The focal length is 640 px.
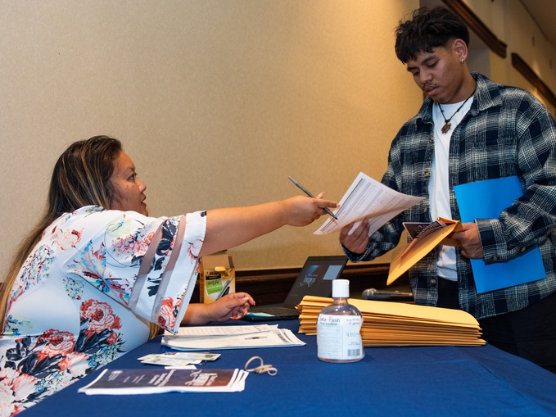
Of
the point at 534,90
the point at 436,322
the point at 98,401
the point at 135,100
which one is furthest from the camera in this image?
the point at 534,90

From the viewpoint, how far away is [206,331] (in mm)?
1688

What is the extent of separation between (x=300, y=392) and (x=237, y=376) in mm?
134

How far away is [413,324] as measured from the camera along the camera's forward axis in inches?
51.6

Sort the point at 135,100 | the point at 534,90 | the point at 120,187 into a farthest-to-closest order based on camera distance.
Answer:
the point at 534,90 > the point at 135,100 > the point at 120,187

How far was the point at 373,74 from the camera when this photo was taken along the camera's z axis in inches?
156

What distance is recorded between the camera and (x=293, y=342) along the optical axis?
139cm

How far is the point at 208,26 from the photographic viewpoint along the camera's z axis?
2.63 metres

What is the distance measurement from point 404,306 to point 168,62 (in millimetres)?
1432

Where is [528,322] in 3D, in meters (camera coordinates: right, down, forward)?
(0.67, 0.31, 1.69)

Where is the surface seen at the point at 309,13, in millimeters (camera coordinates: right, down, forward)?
(163, -1015, 3314)

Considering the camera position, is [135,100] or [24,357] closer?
[24,357]

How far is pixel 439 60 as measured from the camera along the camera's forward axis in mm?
1856

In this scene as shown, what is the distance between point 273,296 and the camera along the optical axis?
2994 mm

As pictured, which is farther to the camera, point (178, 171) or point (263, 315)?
point (178, 171)

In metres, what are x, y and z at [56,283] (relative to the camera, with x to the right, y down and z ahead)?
(-0.46, 0.16, 1.35)

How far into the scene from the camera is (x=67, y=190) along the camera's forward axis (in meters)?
1.55

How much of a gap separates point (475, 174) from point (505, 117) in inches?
7.1

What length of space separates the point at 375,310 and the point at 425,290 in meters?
0.61

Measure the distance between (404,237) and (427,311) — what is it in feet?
9.49

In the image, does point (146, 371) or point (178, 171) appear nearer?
point (146, 371)

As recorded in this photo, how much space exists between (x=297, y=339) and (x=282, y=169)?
1675mm

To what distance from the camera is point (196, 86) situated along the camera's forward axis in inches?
101
